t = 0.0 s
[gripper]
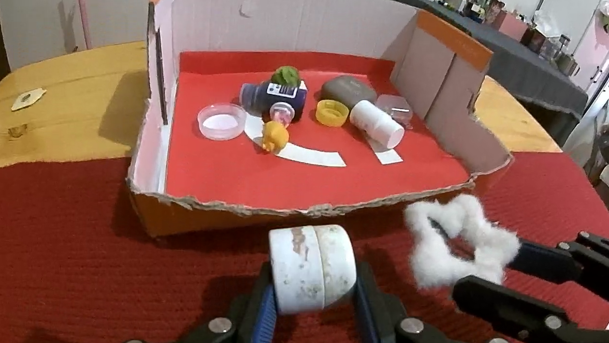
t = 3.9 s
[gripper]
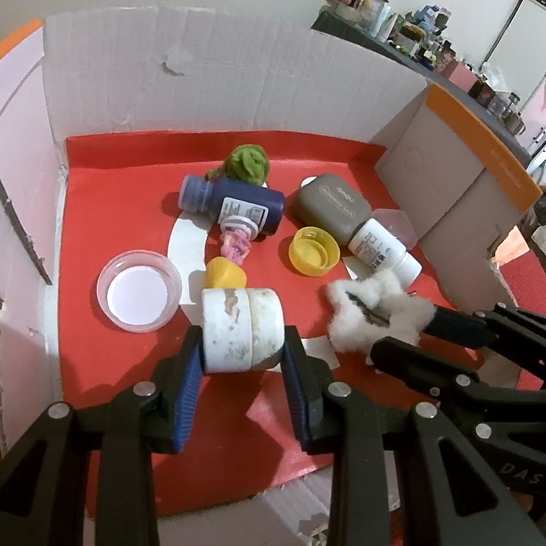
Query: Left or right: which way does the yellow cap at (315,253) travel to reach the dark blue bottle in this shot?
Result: left
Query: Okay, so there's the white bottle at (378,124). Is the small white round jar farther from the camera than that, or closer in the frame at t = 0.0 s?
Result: closer
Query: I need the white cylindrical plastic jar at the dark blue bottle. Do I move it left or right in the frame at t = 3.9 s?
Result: left
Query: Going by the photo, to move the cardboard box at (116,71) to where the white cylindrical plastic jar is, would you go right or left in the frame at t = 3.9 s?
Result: right
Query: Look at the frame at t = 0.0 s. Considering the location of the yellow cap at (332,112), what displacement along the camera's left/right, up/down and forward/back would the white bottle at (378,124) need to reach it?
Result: 37 millimeters to the left, then 19 millimeters up, then 35 millimeters forward
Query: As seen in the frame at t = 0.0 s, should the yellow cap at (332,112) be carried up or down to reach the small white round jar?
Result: down
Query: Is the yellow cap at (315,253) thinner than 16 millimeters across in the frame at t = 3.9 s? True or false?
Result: false
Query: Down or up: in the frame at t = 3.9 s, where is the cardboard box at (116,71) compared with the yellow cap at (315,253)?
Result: up
